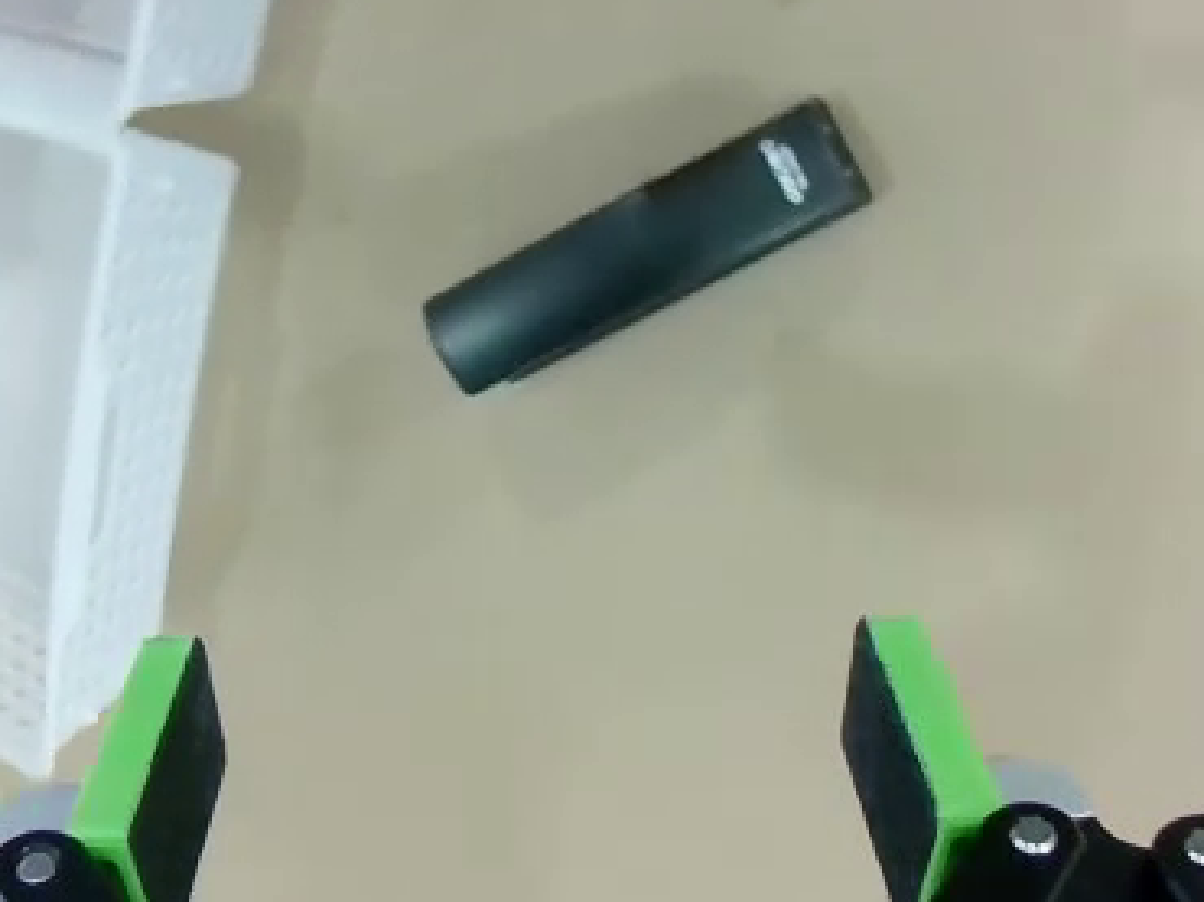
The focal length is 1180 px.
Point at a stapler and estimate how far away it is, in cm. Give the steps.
Location: (645, 249)
Endpoints: (437, 356), (849, 146)
Size in the image = √((849 − 437)² + (356 − 146)²) = 462 px
Physical size ≈ 11.6 cm
Depth = focal length × physical size / size in the image = 1180 × 11.6 / 462 = 29.6 cm
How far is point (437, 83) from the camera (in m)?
0.350
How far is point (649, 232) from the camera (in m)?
0.286
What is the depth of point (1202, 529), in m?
0.289
